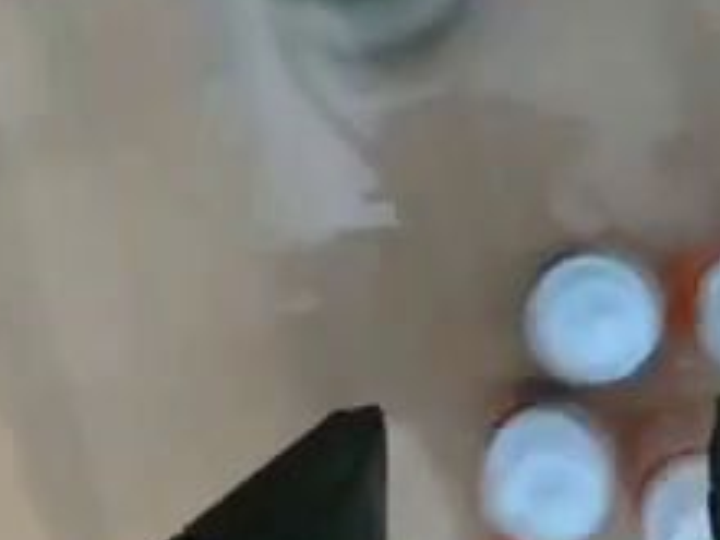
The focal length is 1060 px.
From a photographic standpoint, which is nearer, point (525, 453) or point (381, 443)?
point (381, 443)

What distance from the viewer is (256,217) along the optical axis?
18.8 cm

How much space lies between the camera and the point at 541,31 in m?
0.180

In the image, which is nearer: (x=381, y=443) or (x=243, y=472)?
(x=381, y=443)

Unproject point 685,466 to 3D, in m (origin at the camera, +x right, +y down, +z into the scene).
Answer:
(0.056, 0.034, 0.178)

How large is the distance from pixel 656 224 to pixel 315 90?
64mm

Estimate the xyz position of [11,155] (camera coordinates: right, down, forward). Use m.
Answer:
(-0.061, -0.020, 0.190)

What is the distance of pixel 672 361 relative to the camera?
18.4 centimetres

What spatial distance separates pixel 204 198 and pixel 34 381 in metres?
0.045

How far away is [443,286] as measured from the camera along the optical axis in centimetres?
18.6

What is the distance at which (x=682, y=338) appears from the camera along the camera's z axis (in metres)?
0.183

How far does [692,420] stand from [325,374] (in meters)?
0.066

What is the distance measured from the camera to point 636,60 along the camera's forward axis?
0.179 m

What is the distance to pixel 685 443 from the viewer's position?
0.608ft

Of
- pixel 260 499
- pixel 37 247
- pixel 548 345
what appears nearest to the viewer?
pixel 260 499

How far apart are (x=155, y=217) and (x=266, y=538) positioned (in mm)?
121

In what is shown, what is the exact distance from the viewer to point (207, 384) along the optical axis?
19.1 cm
